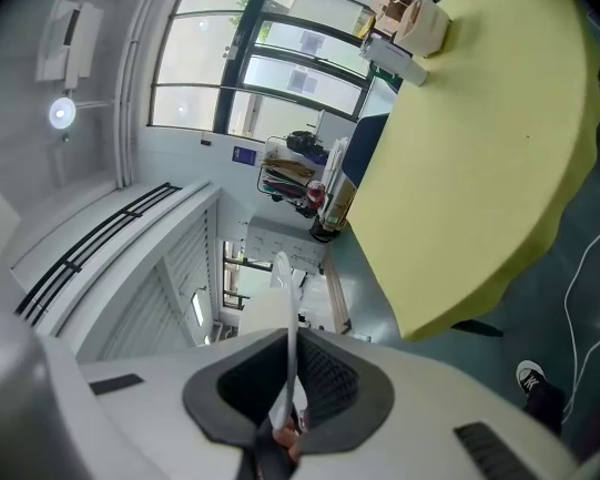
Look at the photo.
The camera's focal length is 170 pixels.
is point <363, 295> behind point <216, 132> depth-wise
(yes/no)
No.
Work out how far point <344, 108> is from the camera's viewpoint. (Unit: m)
About 2.71 meters.
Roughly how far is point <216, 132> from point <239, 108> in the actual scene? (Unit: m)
About 0.65 meters.
